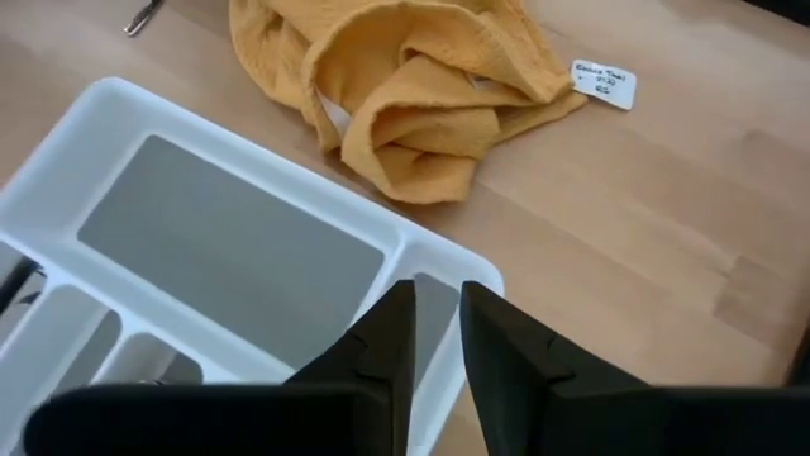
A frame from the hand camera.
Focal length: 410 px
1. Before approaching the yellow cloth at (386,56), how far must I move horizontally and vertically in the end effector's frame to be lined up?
Left by 2.0 centimeters and up by 6.6 centimeters
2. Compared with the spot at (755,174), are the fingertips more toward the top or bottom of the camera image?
Bottom
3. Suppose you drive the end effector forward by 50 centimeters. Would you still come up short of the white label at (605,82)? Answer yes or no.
No
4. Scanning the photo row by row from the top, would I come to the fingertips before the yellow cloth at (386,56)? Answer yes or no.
No
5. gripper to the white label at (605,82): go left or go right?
Right
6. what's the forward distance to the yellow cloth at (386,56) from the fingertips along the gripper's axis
19.4 centimeters
